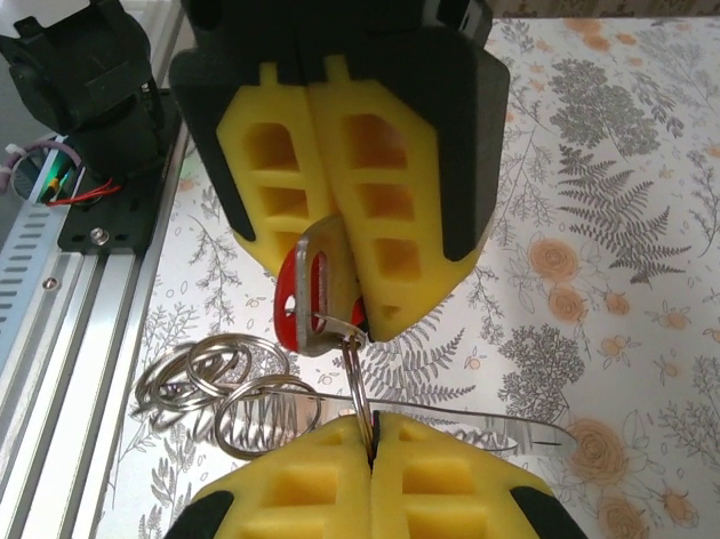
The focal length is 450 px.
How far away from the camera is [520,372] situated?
0.313 m

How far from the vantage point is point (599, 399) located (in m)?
0.303

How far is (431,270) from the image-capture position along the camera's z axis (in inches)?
3.35

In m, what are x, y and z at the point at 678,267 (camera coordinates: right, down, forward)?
(0.260, -0.001, 0.358)

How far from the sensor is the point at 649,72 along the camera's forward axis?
492mm

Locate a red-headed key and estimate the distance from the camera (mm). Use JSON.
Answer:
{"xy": [286, 300], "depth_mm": 76}

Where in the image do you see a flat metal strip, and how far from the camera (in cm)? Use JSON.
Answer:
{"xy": [510, 426], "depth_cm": 29.4}

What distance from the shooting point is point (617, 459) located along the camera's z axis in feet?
0.928

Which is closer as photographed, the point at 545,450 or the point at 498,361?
the point at 545,450

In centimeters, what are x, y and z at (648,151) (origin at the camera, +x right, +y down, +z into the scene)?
(28.1, -11.5, 42.8)

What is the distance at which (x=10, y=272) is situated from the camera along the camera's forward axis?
0.355 m

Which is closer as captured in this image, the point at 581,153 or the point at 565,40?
the point at 581,153

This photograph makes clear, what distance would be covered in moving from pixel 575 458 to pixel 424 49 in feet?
0.982

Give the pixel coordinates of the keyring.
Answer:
[358,377]

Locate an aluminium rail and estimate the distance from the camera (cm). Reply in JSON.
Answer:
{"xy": [64, 337], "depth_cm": 32.8}

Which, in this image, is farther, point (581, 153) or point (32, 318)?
point (581, 153)

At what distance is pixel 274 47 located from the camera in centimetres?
6.8

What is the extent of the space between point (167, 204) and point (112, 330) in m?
0.121

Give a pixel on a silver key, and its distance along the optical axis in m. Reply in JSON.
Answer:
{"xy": [320, 274], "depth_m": 0.082}

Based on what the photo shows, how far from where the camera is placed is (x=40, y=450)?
0.287 metres

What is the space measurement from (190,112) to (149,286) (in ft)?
1.000
